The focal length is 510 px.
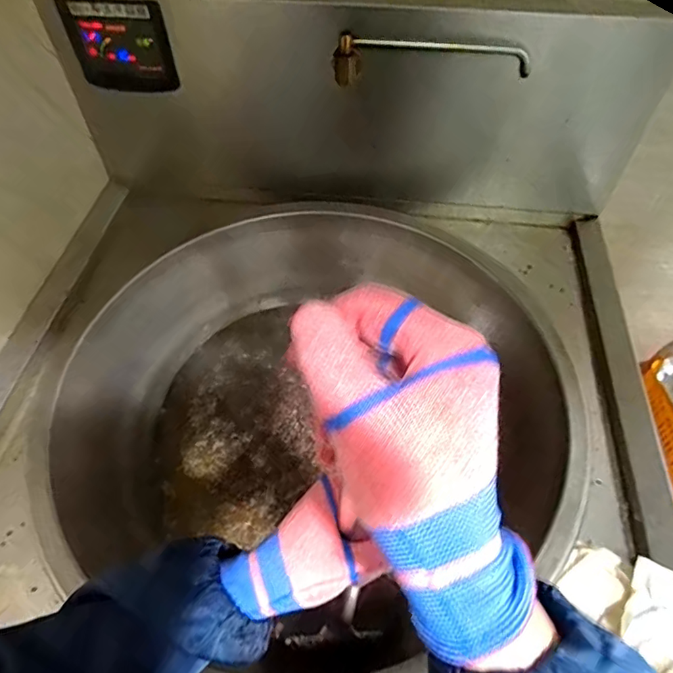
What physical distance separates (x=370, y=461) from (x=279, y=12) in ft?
2.67

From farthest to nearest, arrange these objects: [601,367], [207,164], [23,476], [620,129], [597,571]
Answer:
[620,129] → [207,164] → [601,367] → [23,476] → [597,571]

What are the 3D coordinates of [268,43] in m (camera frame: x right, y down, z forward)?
(-0.107, -0.461, 0.798)

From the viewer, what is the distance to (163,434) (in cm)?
84.6

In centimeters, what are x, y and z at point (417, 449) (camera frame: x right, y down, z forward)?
(2.7, 3.7, 16.5)

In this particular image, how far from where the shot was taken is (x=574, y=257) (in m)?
0.94

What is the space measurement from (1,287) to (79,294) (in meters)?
0.14

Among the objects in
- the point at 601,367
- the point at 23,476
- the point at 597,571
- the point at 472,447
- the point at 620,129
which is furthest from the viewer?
the point at 620,129

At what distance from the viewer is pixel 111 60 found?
2.630 ft

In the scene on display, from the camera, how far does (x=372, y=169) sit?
93.1 centimetres

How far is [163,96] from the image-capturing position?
2.780ft

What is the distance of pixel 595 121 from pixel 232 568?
119.7 cm

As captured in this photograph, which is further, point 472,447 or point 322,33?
point 322,33

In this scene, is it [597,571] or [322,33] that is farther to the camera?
[322,33]

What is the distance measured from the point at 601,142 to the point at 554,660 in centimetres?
122.3

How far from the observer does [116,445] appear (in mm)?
804

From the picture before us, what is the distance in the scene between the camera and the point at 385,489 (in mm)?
168

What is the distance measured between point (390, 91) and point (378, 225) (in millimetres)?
220

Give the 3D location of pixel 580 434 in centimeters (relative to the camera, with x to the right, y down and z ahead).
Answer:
(33.2, 13.3, 69.1)

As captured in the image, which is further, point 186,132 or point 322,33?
point 186,132

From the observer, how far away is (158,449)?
2.736 feet

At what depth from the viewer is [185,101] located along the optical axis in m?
0.85
